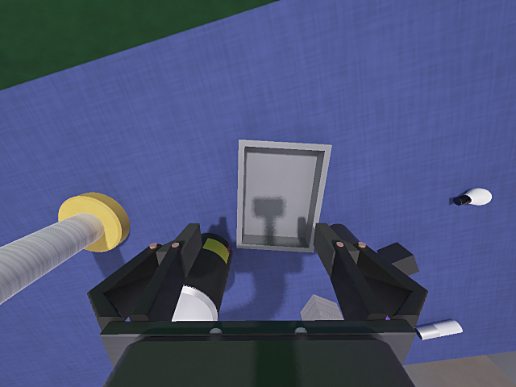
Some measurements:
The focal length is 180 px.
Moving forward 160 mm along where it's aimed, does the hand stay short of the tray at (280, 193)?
no
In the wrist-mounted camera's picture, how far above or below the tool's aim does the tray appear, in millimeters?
It's 3 mm up.
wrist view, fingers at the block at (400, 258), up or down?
Down, toward the block at (400, 258).
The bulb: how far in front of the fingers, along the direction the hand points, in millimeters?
The bulb is 79 mm ahead.
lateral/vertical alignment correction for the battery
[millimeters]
Move 313 mm to the right and 238 mm down.
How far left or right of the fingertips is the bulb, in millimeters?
From here, 283 mm to the right.
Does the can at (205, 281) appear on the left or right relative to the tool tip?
Should be left.
